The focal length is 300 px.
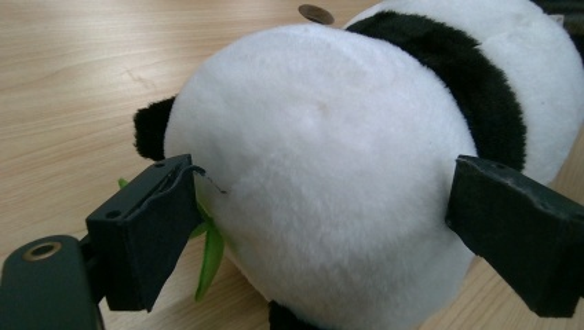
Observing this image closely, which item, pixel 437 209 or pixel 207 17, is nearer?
pixel 437 209

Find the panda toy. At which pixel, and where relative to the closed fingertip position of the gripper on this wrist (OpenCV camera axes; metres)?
(329, 171), offset (0.001, 0.000, -0.022)

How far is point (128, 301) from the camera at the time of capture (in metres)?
0.071

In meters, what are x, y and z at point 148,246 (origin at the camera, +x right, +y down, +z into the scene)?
(-0.035, 0.020, 0.073)

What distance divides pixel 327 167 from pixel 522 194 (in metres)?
0.048

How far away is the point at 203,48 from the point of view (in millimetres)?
272

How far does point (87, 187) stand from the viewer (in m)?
0.165

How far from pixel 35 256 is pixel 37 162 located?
5.40 inches

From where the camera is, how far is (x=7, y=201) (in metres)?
0.150

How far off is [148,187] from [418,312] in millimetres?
100

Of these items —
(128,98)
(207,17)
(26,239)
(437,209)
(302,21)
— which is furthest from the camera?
(302,21)

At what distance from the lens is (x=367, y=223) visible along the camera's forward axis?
0.090 metres

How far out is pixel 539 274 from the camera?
61 millimetres

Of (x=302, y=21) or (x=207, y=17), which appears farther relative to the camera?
(x=302, y=21)

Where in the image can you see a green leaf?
(210,253)

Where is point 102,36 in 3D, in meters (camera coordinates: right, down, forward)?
(-0.158, -0.107, 0.247)

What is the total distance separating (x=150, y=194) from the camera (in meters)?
0.076

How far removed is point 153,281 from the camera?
0.076 metres

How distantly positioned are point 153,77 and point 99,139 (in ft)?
0.234
